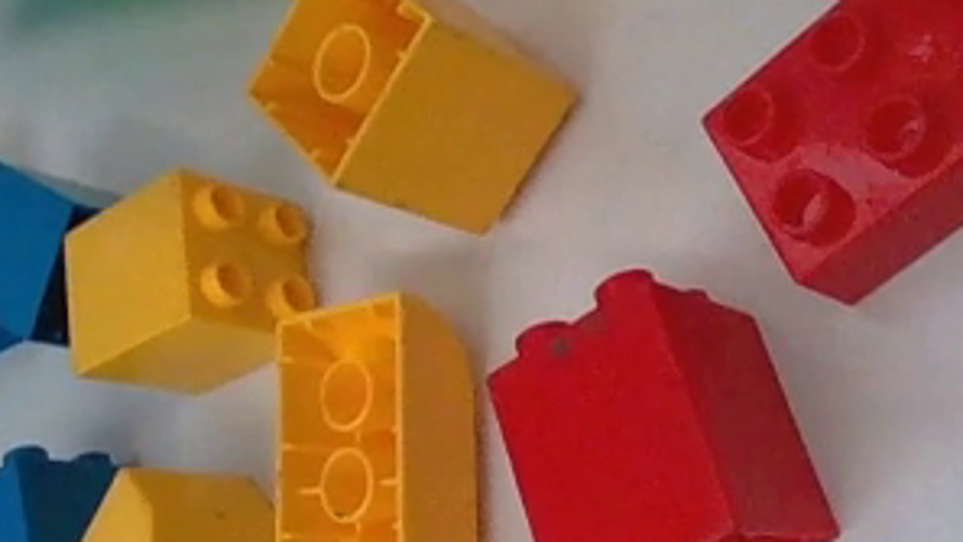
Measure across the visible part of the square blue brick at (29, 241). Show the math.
Actual size: about 3.4 cm
Opposite edges: (0, 327), (50, 180)
Size in pixels = sqrt((50 - 0)^2 + (327 - 180)^2) = 155 px
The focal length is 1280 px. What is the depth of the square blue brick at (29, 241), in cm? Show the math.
Distance from the camera = focal length * actual size / size in pixels = 1280 * 3.4 / 155 = 28.1 cm
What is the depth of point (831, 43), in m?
0.178
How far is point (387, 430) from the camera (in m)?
0.224
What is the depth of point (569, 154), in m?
0.229
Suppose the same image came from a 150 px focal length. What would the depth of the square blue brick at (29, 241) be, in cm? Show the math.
Distance from the camera = focal length * actual size / size in pixels = 150 * 3.4 / 155 = 3.3 cm
